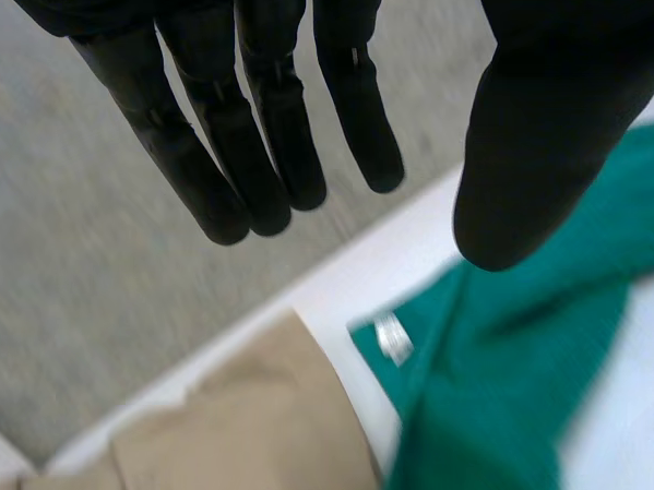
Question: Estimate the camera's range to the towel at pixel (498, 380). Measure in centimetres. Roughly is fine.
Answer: 28

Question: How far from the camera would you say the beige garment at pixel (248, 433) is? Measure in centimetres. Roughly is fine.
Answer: 32

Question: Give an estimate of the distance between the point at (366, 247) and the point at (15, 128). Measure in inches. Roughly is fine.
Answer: 19

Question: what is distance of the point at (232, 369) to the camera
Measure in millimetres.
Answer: 384

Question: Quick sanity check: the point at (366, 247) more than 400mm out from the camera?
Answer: yes

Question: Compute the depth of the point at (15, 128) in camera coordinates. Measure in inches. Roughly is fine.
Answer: 22

